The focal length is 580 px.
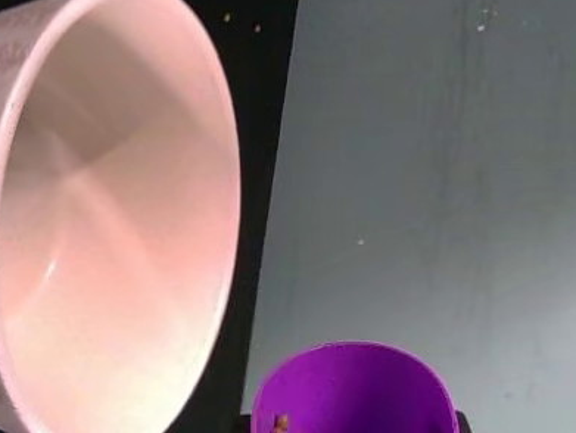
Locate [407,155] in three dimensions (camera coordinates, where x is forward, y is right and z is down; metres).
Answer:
(0.807, 0.167, -0.085)

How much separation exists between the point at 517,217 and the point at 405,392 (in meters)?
0.656

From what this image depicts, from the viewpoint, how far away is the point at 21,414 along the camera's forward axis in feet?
0.388

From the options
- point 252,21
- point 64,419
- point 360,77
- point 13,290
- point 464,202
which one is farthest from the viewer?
point 360,77

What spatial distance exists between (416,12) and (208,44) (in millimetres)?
733

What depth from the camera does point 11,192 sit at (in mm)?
203

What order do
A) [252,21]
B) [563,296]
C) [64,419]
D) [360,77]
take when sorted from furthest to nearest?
[360,77] > [563,296] > [252,21] > [64,419]

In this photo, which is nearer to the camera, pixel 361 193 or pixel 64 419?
pixel 64 419

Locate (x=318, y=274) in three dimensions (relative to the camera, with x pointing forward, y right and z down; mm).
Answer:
(805, 43, 81)

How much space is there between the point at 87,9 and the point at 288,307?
693mm

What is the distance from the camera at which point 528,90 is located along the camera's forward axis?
0.783 meters

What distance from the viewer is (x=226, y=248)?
0.228 metres

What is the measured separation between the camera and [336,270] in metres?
0.800

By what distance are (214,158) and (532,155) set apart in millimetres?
649

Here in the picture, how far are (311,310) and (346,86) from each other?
330mm

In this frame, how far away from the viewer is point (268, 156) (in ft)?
1.623

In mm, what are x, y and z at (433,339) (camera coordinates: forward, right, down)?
(747, 190, 160)

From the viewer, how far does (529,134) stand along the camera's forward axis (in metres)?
0.770

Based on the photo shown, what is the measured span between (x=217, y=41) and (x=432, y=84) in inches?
19.91

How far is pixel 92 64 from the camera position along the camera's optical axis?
186mm

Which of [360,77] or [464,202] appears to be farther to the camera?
[360,77]

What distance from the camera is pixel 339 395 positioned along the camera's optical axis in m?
0.162

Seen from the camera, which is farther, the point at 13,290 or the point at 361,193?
the point at 361,193
